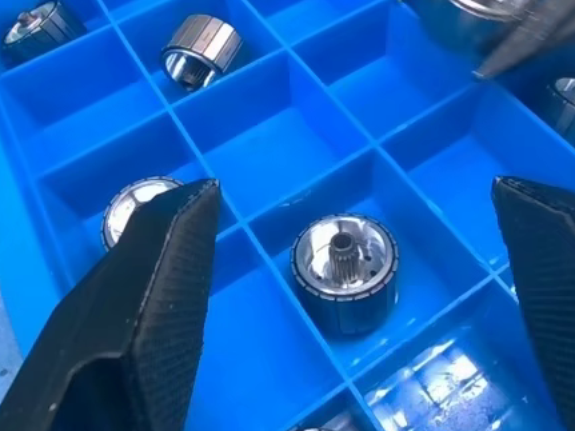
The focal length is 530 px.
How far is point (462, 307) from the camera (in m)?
0.154
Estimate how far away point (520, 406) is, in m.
0.157
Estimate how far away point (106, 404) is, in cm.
6.0
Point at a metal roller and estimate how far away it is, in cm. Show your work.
Position in the image: (203, 47)
Endpoints: (179, 83), (221, 21)
Apparent size = √((221 − 179)² + (83 − 21)²) = 75 px
Real size ≈ 3.2 cm
Depth = focal length × real size ÷ apparent size = 530 × 3.2 ÷ 75 = 22.6 cm
